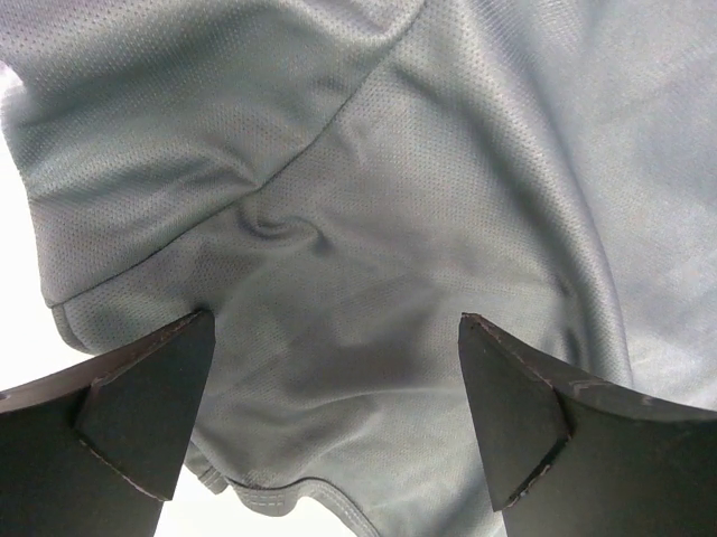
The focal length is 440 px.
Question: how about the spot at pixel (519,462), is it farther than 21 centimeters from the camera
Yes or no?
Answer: no

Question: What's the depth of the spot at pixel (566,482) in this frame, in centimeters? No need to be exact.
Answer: It's roughly 7 centimeters from the lens.

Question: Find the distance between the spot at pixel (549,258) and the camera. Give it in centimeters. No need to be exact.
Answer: Approximately 17 centimeters.

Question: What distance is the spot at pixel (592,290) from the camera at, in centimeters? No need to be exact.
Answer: Depth: 18 centimeters.

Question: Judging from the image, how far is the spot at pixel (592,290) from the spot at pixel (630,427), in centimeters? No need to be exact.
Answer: About 14 centimeters.

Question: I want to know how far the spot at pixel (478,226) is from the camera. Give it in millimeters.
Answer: It's roughly 159 millimeters from the lens.

